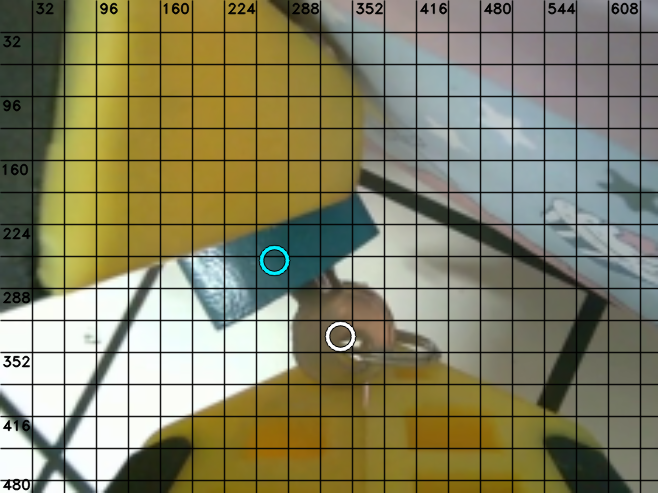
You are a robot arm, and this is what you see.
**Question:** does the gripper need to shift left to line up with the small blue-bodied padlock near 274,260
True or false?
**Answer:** true

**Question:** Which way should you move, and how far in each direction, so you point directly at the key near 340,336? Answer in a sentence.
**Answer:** The sideways and vertical offset from the gripper's axis to the key near 340,336 is 0.1 in left and 0.6 in up.

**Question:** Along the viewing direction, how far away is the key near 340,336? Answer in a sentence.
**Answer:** The key near 340,336 is at a depth of 3.1 in.

